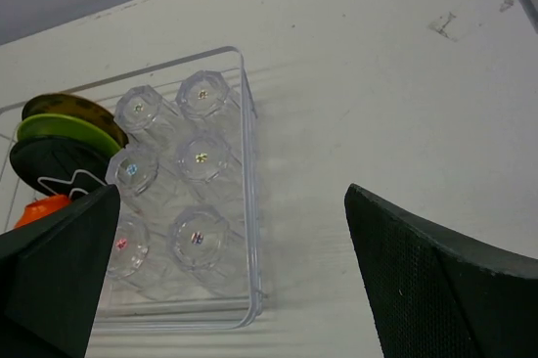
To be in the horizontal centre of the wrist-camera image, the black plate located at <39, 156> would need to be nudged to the right.
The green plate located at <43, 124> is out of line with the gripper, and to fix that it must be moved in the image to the right.
